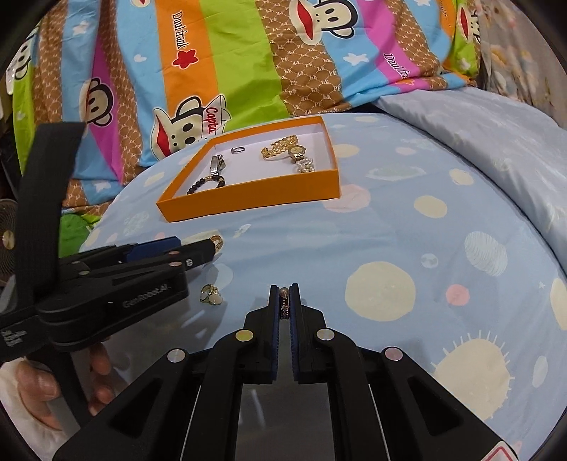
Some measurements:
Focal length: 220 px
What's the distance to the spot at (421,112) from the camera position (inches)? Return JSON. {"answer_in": 10.9}
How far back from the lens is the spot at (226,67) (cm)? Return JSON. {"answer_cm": 39.8}
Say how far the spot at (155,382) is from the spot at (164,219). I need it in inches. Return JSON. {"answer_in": 9.7}
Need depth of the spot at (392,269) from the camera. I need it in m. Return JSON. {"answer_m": 0.139}
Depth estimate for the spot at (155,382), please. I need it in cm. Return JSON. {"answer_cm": 4.8}
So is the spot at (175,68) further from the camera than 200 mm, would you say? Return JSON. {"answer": true}
